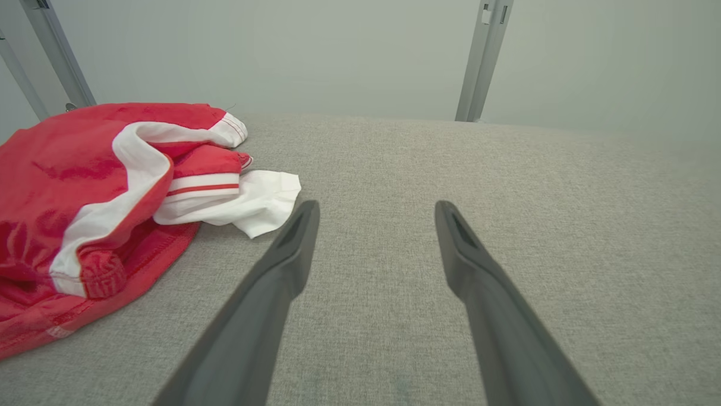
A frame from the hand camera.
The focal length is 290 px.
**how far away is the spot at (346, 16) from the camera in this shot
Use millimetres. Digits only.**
586

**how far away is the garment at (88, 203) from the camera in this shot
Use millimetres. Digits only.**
180

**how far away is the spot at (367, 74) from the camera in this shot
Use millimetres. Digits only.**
663

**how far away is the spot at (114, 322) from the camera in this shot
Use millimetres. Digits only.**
178

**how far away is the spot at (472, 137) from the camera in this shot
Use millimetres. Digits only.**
360

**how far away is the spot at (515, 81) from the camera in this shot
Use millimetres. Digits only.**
675

